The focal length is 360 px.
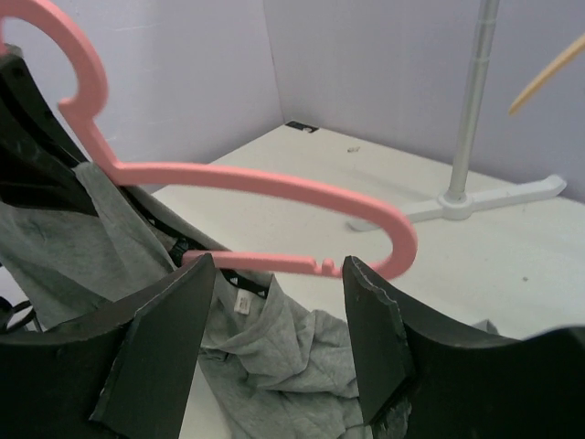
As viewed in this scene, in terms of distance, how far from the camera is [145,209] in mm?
279

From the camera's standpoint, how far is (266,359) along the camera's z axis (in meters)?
0.341

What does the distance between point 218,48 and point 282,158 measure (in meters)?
0.298

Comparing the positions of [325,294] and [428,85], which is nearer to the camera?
[325,294]

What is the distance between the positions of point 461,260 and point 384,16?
0.485 metres

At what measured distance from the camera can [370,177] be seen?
0.740 m

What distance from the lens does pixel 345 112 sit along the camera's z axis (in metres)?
0.883

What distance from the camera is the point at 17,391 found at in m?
0.048

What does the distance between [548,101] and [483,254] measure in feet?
0.891

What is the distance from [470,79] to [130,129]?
26.10 inches

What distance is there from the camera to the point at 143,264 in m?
0.279

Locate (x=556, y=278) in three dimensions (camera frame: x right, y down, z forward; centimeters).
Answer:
(35.6, 7.2, 47.8)

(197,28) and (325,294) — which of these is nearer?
(325,294)

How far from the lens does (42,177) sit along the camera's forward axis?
0.846 ft

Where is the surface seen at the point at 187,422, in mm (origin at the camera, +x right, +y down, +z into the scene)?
(-119, 224, 402)

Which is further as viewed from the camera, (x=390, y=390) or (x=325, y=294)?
(x=325, y=294)

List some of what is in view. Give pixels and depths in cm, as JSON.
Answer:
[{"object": "t-shirt", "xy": [292, 357], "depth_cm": 34.4}]

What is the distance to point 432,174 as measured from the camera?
0.717 meters
